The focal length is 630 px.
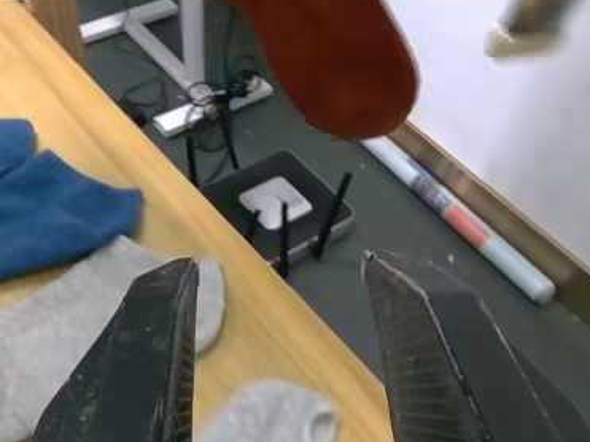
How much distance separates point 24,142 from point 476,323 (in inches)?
15.65

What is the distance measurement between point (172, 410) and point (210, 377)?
0.285m

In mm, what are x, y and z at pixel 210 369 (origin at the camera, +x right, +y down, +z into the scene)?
(-48, 84, 344)

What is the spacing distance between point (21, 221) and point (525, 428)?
351 mm

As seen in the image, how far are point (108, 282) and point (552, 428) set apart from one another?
0.315 meters

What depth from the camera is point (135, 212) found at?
0.378m

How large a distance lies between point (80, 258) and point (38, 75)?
7.82 inches

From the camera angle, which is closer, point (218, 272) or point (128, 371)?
point (128, 371)

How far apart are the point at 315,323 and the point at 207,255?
0.076 metres

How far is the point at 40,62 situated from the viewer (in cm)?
48.8

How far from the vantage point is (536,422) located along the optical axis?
0.213 ft

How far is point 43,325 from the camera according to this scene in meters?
0.330

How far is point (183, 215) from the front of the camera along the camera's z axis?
39.0 cm

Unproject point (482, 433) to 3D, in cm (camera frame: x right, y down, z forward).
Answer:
(1.8, 2.1, 6.3)

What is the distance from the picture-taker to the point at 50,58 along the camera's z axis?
49.2 cm

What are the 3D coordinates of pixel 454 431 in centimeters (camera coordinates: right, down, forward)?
(1.7, 2.3, 6.8)

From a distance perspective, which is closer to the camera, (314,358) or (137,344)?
(137,344)

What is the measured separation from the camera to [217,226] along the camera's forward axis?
389 millimetres

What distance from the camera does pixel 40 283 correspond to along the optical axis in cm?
34.8

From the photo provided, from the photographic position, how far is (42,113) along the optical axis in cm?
44.7

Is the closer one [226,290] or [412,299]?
[412,299]
